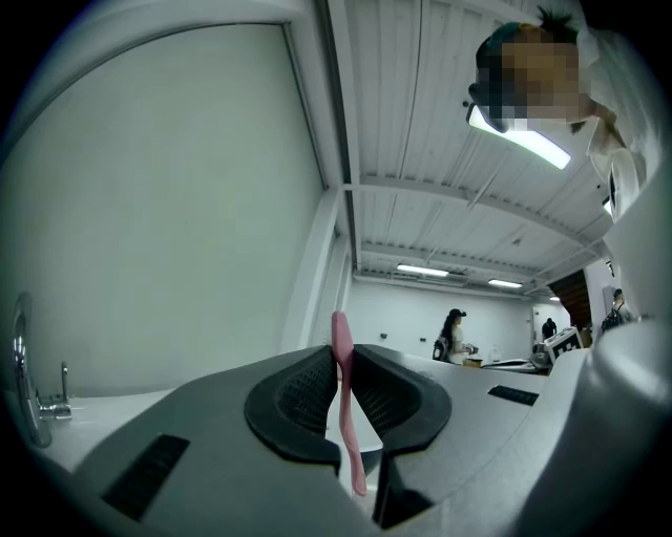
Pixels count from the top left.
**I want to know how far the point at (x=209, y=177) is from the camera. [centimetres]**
Close to 44.9 cm.

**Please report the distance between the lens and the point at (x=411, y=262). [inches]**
Approximately 136.1 in.

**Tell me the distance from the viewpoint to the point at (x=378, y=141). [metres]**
Roughly 1.390 m from the viewpoint.

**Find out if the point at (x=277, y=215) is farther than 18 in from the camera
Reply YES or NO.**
YES

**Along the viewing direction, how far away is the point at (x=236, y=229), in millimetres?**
Looks like 649 mm.

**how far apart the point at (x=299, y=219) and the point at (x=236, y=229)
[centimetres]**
Close to 68.3 cm.

